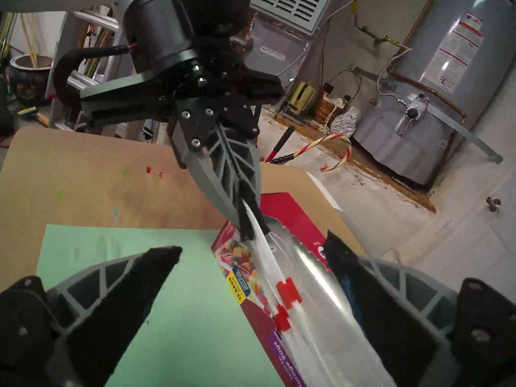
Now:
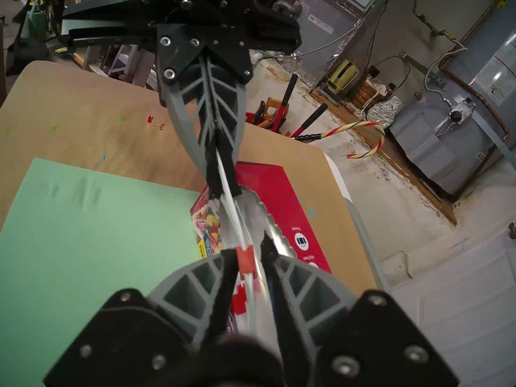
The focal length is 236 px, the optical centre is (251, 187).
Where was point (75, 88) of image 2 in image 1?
[70, 150]
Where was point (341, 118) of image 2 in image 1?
[308, 136]
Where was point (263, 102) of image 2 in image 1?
hidden
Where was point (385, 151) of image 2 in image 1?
[354, 158]
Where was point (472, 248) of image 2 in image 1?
[456, 230]
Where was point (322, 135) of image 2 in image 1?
[294, 155]
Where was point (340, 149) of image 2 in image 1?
[313, 165]
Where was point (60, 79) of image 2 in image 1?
[52, 143]
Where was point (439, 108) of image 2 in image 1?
[395, 109]
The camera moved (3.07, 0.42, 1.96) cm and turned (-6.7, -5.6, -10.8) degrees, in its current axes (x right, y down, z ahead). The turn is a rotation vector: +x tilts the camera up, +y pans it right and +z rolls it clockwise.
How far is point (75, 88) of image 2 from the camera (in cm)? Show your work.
Same point in image 1: (70, 150)
Lens distortion: too large to triangulate
Estimated depth ≈ 24.4 cm
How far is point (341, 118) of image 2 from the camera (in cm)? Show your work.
Same point in image 1: (308, 136)
Lens distortion: small
Corrected for the turn = (308, 136) rotated by (6.7, 5.6, 10.8) degrees = (347, 119)
Parallax in x = 347 - 341 = 6 px, too small to triangulate
Estimated depth ≈ 120.3 cm
